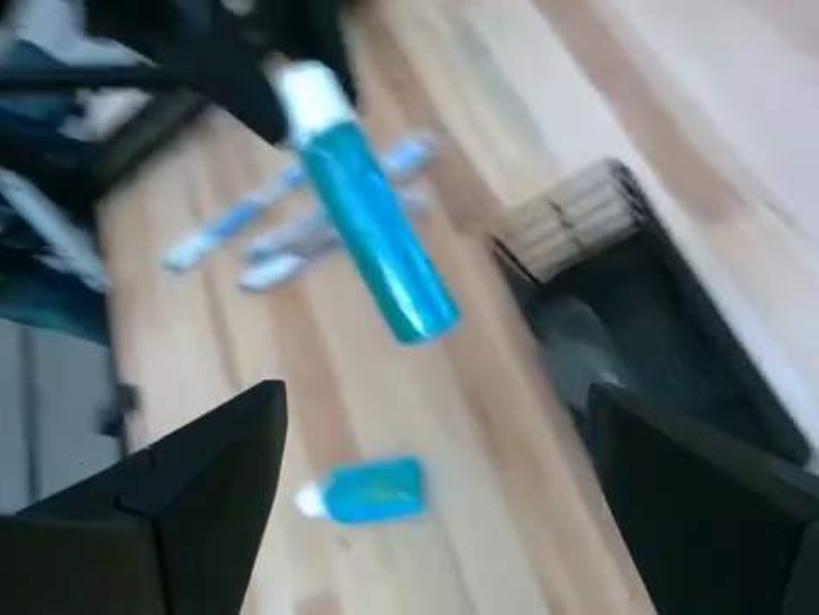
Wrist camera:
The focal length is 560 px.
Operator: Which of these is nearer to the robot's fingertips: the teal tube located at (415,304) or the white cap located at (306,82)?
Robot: the teal tube
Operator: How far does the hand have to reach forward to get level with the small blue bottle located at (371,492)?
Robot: 20.9 centimetres
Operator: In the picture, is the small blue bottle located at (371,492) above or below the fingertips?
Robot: below
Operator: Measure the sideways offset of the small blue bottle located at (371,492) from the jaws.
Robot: 2.0 centimetres to the left
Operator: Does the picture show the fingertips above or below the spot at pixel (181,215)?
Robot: below
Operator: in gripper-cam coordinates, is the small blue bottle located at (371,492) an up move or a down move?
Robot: down
